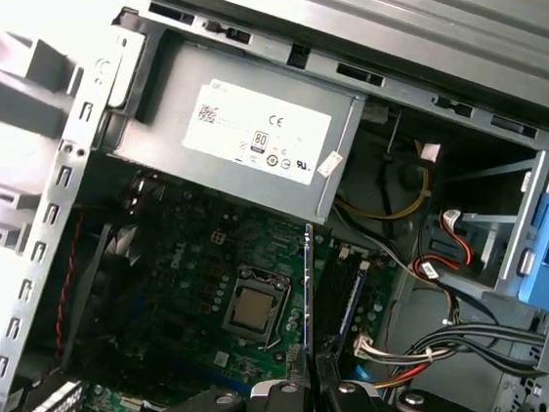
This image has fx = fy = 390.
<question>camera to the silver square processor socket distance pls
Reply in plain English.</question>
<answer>The camera sees the silver square processor socket at a depth of 36.1 centimeters.</answer>
